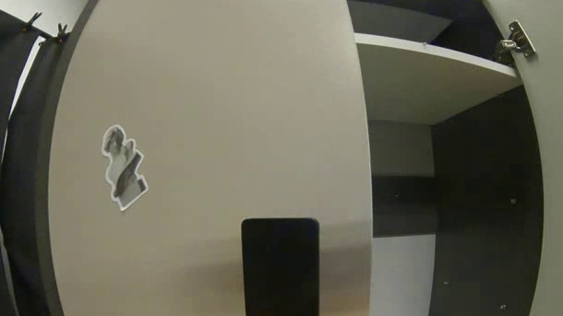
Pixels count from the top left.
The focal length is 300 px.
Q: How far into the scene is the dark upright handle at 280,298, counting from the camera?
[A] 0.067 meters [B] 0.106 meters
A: [B] 0.106 meters
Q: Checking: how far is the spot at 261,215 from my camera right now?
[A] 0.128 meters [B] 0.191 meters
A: [B] 0.191 meters
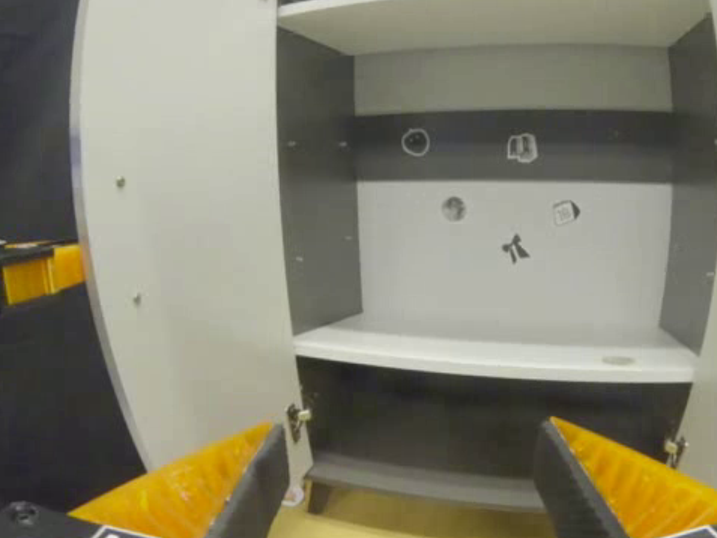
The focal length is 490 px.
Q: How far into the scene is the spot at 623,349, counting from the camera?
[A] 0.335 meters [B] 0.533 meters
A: [B] 0.533 meters
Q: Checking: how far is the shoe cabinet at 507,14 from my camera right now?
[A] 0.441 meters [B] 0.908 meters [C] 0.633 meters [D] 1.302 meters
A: [A] 0.441 meters
